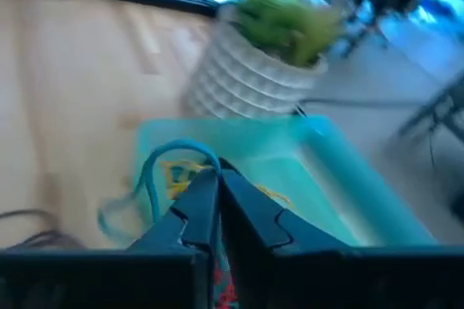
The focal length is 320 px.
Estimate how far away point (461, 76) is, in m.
2.493
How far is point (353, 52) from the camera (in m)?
3.728
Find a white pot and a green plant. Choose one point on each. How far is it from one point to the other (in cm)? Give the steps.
White pot: at (245, 85), depth ≈ 32.4 cm
Green plant: at (291, 27), depth ≈ 31.4 cm
Offset in the image plane ≈ 7.2 cm
Depth offset = 32.4 - 31.4 = 1.0 cm
Distance = sqrt(offset in the image plane^2 + depth offset^2) = sqrt(7.2^2 + 1.0^2) = 7.3 cm
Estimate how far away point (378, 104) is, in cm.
292.7
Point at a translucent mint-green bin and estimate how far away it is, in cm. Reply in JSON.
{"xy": [290, 152], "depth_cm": 41.5}
